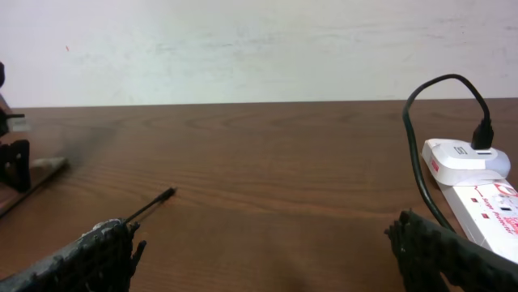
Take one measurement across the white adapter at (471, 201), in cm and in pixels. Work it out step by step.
Actual size ~ 6.7 cm
Opposite edges: (453, 212), (506, 182)
Size in the image = sqrt((506 - 453)**2 + (212 - 182)**2) = 61 px
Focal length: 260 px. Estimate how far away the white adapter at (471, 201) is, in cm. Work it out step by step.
Distance = focal length * actual size / size in the image = 260 * 6.7 / 61 = 28.6 cm
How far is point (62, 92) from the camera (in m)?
0.74
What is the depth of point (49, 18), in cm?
63.1
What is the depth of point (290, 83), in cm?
59.3
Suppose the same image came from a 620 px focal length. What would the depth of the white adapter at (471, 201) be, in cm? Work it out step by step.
Distance = focal length * actual size / size in the image = 620 * 6.7 / 61 = 68.1 cm
